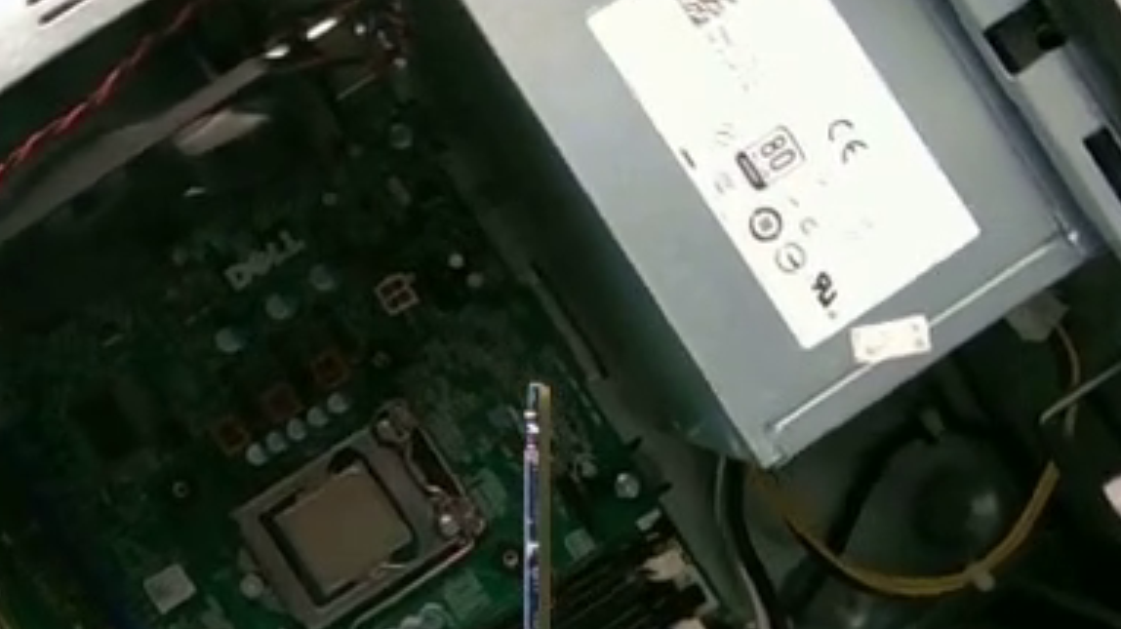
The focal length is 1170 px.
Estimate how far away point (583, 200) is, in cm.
23.4
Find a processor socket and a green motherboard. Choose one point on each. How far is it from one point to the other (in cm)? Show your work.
Processor socket: at (376, 510), depth ≈ 36.1 cm
Green motherboard: at (209, 428), depth ≈ 36.3 cm
Offset in the image plane ≈ 5.8 cm
Depth offset = 36.3 - 36.1 = 0.2 cm
Total distance = √(offset in the image plane² + depth offset²) = √(5.8² + 0.2²) = 5.8 cm
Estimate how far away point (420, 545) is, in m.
0.36
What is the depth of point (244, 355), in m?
0.36
